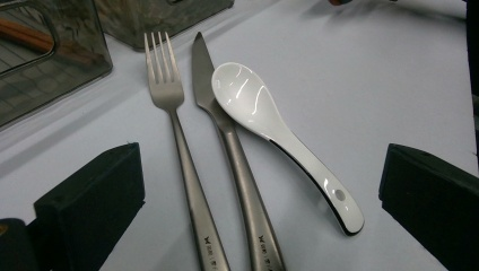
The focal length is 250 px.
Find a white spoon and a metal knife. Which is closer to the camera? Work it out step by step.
White spoon: pixel (240, 89), depth ≈ 17.3 cm
Metal knife: pixel (264, 252), depth ≈ 11.6 cm
Comparison: 11.6 < 17.3
Closer to the camera: metal knife
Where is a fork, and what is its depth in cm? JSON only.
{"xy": [166, 93], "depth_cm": 18.1}
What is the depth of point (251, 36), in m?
0.257
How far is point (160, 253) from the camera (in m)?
0.115
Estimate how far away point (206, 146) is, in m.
0.159
